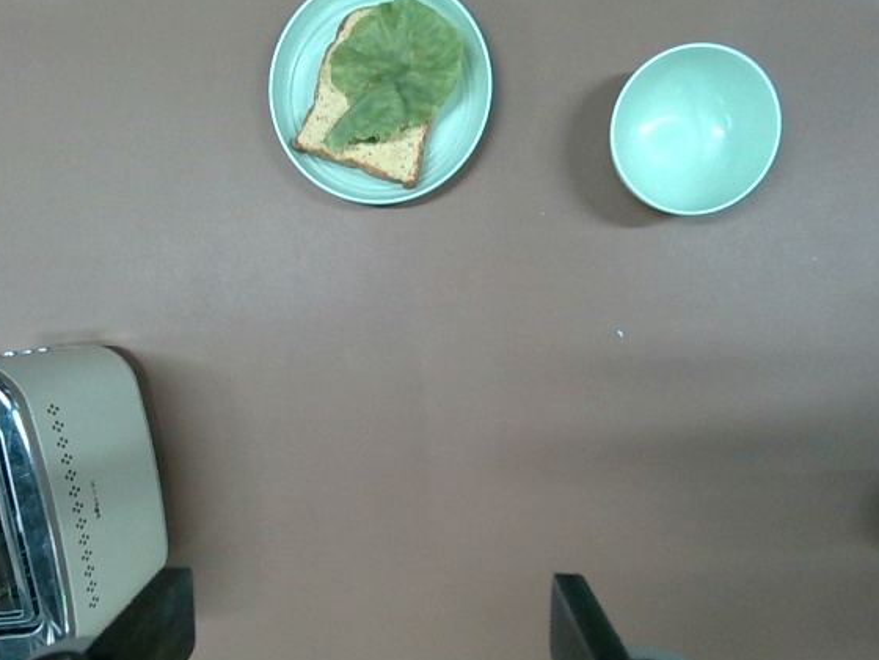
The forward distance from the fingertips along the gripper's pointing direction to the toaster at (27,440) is 27.6 cm.
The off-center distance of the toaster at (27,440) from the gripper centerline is 27.0 cm left.
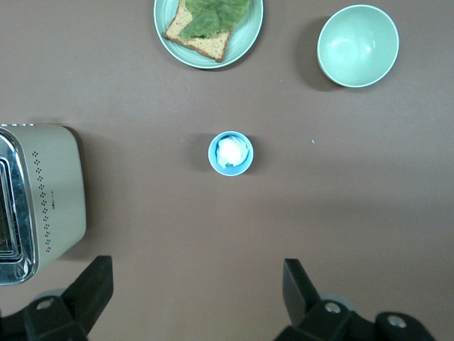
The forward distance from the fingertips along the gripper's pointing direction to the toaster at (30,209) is 26.9 cm.
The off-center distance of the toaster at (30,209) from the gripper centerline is 27.2 cm left.
